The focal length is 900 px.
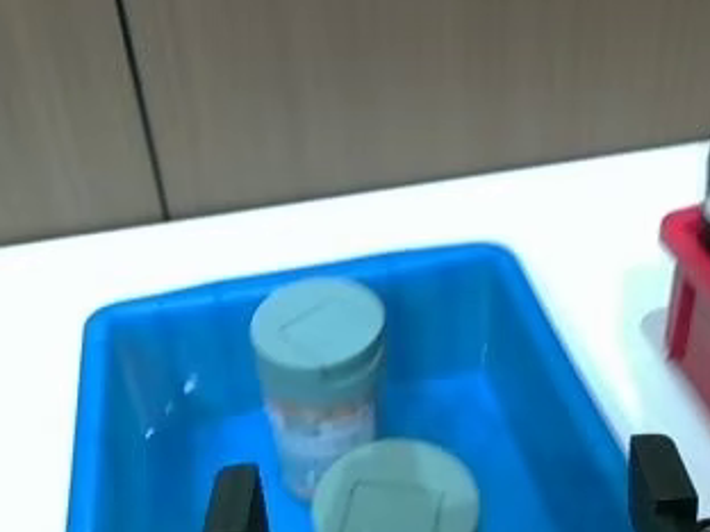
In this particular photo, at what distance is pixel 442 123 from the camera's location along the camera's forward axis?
0.539 meters

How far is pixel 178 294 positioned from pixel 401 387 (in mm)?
109

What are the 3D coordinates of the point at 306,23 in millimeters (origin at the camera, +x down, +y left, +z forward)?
(-133, 27, 486)

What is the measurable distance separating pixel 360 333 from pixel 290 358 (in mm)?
26

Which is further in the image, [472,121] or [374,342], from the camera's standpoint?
[472,121]

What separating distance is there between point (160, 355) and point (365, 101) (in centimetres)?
21.5

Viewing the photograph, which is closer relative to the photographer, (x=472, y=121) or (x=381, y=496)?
(x=381, y=496)

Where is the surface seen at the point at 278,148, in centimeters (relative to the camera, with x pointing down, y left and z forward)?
(-6.9, 4.4, 52.8)

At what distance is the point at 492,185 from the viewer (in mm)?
556

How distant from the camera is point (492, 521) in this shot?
353mm

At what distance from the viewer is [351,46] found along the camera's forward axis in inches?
19.60

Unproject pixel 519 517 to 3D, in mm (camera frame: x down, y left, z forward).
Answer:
(97, -64, 354)

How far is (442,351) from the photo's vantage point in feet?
1.324

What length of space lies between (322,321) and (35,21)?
24.7 centimetres

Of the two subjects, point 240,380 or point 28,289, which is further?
point 28,289

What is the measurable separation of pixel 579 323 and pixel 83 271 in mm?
268

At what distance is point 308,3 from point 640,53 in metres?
0.210

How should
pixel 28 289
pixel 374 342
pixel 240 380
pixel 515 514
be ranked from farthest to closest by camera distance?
pixel 28 289 → pixel 240 380 → pixel 515 514 → pixel 374 342

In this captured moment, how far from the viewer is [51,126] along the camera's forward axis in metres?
0.492

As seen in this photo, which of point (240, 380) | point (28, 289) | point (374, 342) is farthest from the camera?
point (28, 289)

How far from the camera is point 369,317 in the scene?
0.328 m

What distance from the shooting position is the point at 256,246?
51.4 centimetres

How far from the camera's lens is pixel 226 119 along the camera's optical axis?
511mm
